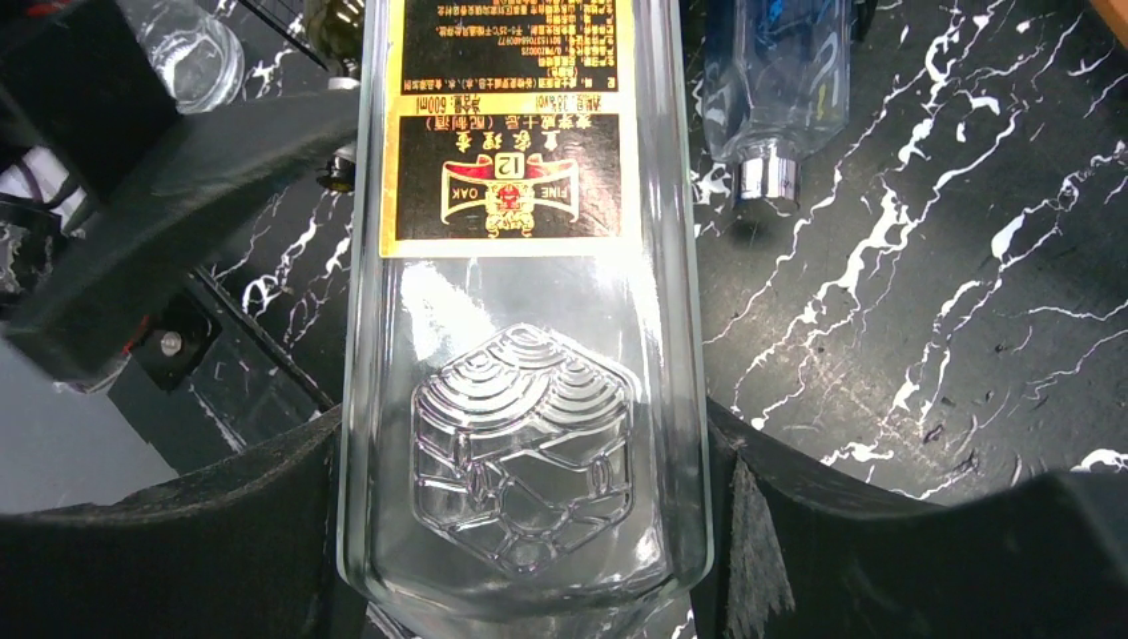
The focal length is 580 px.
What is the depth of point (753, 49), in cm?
28.3
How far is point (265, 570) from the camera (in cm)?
8.0
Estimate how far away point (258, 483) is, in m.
0.080
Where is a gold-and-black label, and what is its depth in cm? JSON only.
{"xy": [511, 136], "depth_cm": 10.2}
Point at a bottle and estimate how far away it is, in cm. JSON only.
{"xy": [523, 525], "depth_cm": 9.2}
